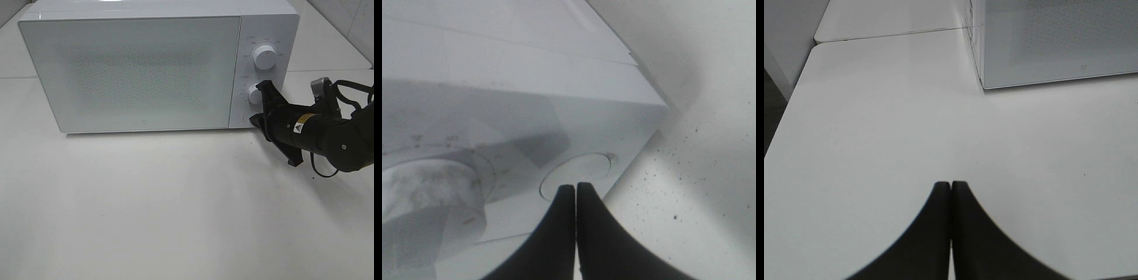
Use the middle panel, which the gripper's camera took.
Report the depth value at the spot at (747, 108). No need to be exact.
Answer:
14 centimetres
In the actual world, the spot at (714, 249) is how far from the spot at (747, 108)? No need to be exact.
Answer:
6 centimetres
distance camera the spot at (740, 116)
No need to be exact.
Answer:
14 centimetres
From the camera, how far is the spot at (714, 249)? No need to be exact.
Answer:
15 centimetres
